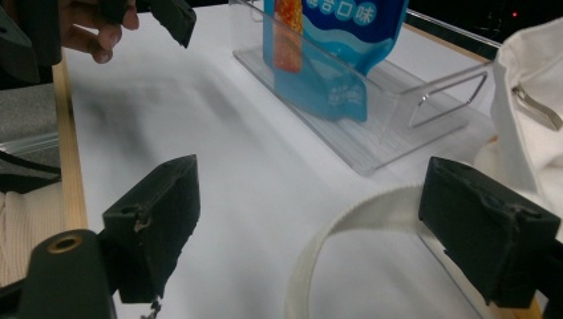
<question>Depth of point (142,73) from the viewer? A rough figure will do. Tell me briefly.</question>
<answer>Close to 13 inches.</answer>
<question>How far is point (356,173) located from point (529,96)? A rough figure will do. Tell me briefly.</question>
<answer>About 5 inches, straight-line.</answer>
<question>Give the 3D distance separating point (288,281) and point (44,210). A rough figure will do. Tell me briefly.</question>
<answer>About 10 inches.</answer>
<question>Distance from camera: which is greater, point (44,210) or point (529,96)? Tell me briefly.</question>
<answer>It's point (44,210).</answer>
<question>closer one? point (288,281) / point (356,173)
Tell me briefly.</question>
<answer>Point (288,281).</answer>
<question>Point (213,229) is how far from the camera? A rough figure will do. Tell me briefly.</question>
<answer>It's about 8 inches away.</answer>
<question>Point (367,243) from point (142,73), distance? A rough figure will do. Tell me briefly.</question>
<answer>Roughly 12 inches.</answer>
